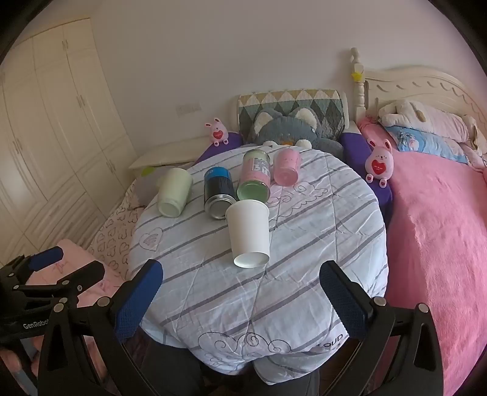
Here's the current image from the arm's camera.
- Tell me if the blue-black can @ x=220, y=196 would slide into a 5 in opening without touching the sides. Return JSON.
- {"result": true}
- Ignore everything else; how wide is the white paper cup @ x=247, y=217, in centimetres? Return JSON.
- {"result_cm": 5.8}
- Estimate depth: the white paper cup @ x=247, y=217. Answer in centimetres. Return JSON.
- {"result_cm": 27.5}
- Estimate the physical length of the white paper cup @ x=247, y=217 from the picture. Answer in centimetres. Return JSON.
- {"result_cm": 10.4}
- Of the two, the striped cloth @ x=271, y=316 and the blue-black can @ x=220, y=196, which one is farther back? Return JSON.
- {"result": "blue-black can"}
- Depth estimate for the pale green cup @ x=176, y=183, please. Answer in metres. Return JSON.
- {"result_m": 0.409}
